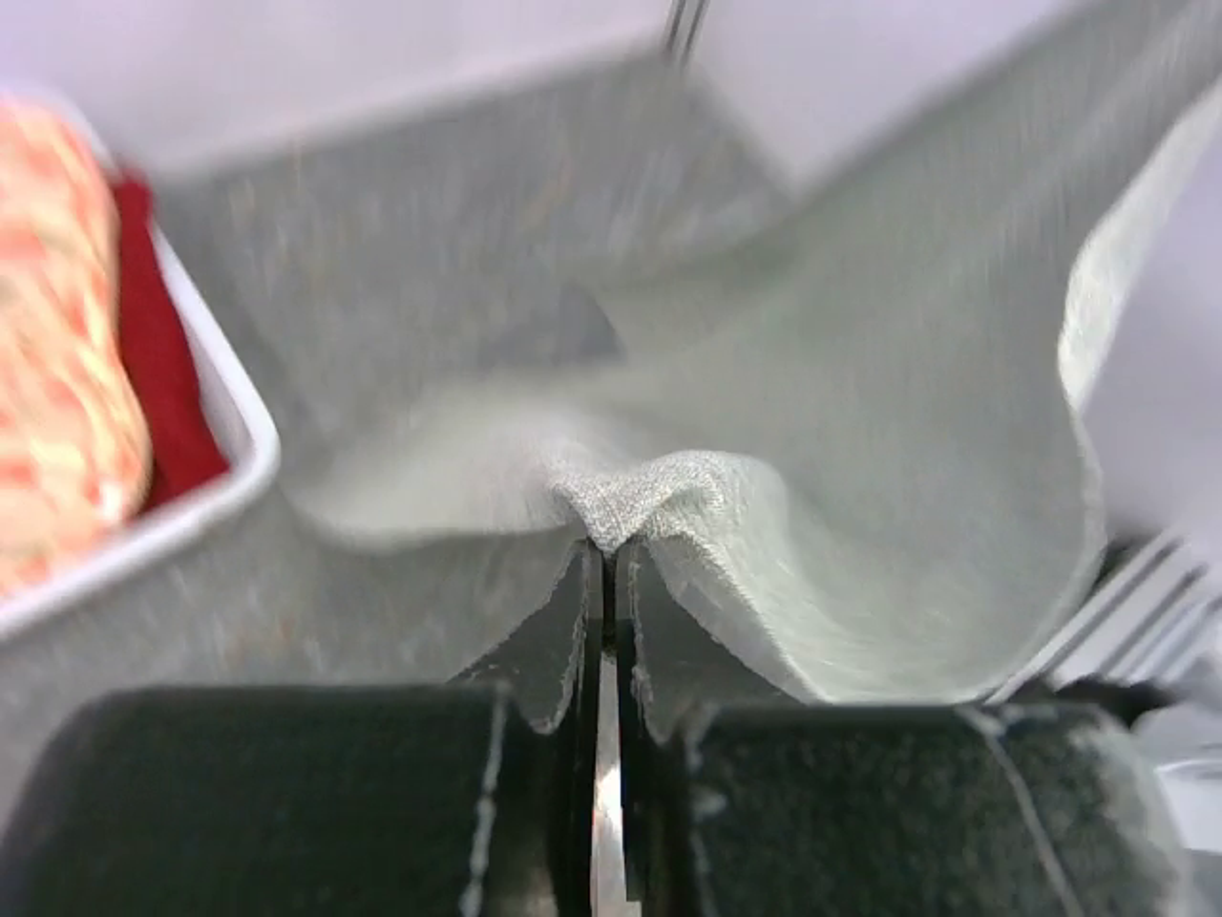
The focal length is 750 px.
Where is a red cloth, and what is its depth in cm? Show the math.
Pixel: (155, 352)
Edge pixels: (140, 180), (186, 491)
Apparent span = sqrt((186 - 140)^2 + (491 - 180)^2) = 314 px
Actual span ≈ 21.6 cm
Depth = focal length * actual span / apparent span = 750 * 21.6 / 314 = 51.6 cm
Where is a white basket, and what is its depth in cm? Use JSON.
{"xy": [235, 411], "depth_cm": 47.0}
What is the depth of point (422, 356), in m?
0.640
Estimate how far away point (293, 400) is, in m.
0.595
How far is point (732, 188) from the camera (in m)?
0.834
